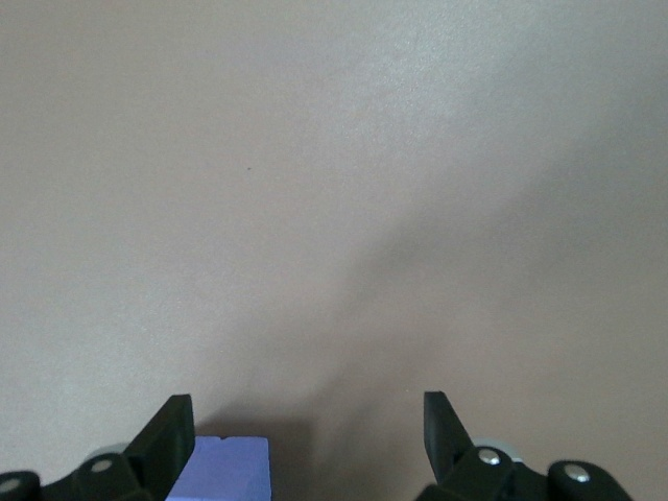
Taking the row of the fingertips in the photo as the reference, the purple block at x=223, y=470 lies below it.
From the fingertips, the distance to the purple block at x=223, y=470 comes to 3.8 inches.
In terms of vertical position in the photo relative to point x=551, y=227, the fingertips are further down.
